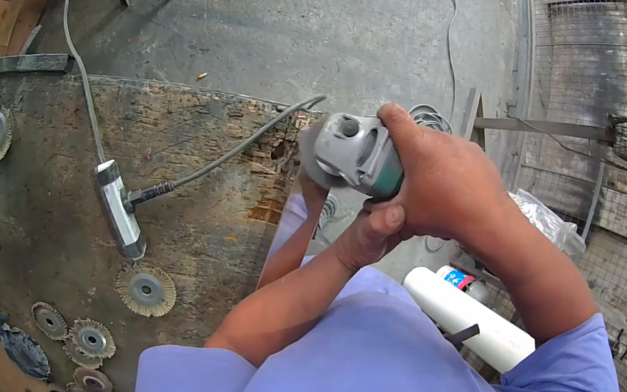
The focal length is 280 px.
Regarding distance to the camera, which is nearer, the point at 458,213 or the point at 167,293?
the point at 458,213

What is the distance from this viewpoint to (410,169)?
0.22 m

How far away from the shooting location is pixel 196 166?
1.097ft

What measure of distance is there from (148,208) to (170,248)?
0.06m

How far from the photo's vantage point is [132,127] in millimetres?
290

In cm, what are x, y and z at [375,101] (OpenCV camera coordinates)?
(28.2, -43.4, 121.2)

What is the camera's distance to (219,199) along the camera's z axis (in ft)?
1.17

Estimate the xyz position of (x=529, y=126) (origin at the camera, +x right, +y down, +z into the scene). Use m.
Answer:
(1.147, -0.381, 1.130)

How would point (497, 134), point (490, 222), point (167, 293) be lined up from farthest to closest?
point (497, 134) > point (167, 293) > point (490, 222)

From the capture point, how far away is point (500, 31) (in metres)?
1.47

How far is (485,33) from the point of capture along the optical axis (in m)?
1.39

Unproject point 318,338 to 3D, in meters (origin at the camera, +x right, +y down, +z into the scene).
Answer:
(0.004, 0.153, 0.275)

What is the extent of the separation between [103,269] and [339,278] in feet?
1.10

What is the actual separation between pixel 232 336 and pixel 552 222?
1.57 metres

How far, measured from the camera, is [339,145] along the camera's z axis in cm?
25.5

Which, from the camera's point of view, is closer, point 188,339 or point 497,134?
point 188,339

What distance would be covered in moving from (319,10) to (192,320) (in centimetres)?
122.0

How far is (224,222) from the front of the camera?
0.37 m

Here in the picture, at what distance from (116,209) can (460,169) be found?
0.35 meters

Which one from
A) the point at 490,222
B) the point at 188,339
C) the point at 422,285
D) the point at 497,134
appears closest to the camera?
the point at 490,222

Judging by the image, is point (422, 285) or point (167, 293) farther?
point (422, 285)

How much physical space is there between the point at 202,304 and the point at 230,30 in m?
1.02

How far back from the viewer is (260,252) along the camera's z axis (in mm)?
393
